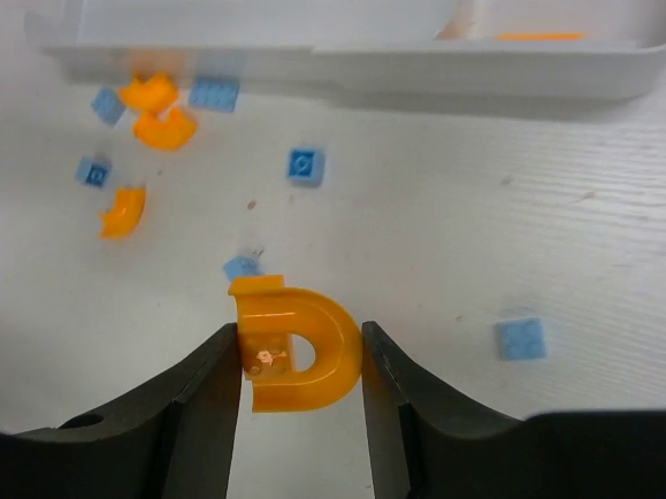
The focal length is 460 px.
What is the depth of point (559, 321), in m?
0.19
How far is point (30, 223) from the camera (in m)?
0.33
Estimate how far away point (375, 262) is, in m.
0.22
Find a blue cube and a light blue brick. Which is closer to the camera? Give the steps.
Blue cube: pixel (521, 336), depth ≈ 18.6 cm
Light blue brick: pixel (215, 94), depth ≈ 25.6 cm
Comparison: 18.6 < 25.6
Answer: blue cube
